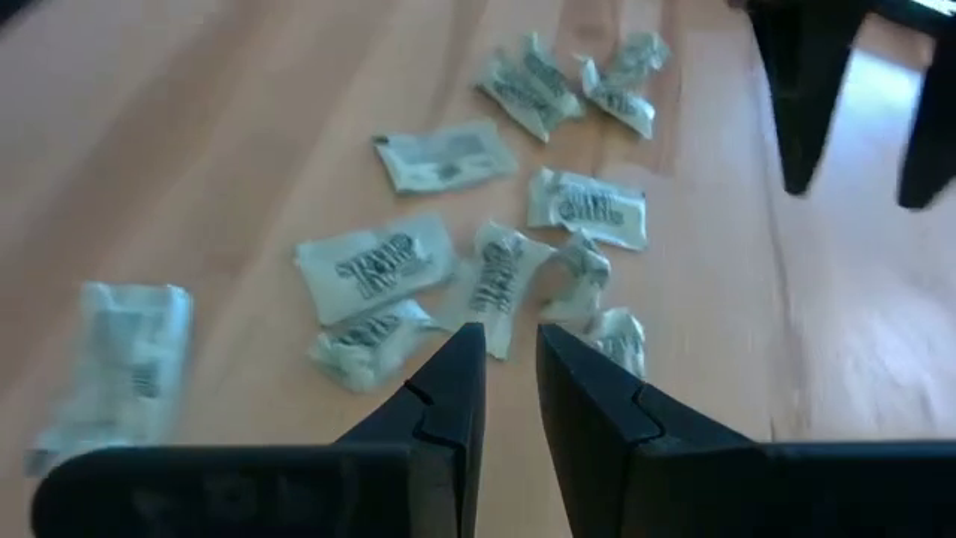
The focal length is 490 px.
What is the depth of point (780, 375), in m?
0.215
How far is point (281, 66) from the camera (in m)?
0.233
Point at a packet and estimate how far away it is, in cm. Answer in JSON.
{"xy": [366, 268], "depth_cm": 19.1}
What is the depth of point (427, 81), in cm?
25.1
